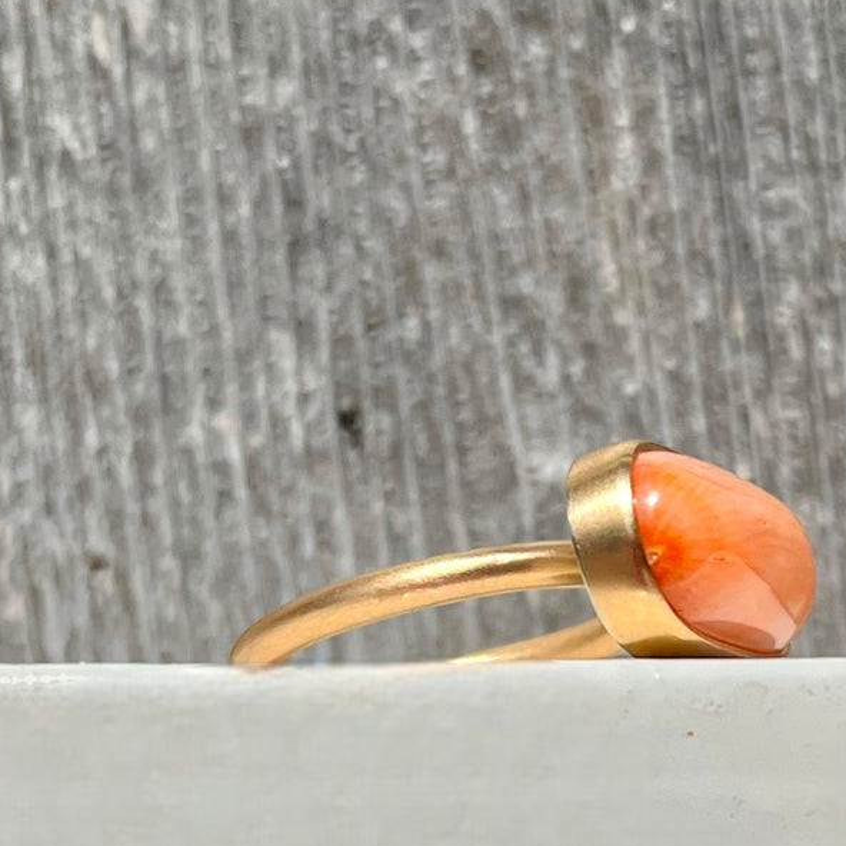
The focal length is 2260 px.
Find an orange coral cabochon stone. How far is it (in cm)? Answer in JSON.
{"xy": [722, 552], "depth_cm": 10.6}
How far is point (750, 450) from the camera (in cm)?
12.3
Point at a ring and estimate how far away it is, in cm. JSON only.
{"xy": [626, 569], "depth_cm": 10.4}
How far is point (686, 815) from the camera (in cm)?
10.1
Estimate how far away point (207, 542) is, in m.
0.123
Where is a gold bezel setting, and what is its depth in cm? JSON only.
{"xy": [625, 559], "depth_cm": 10.4}
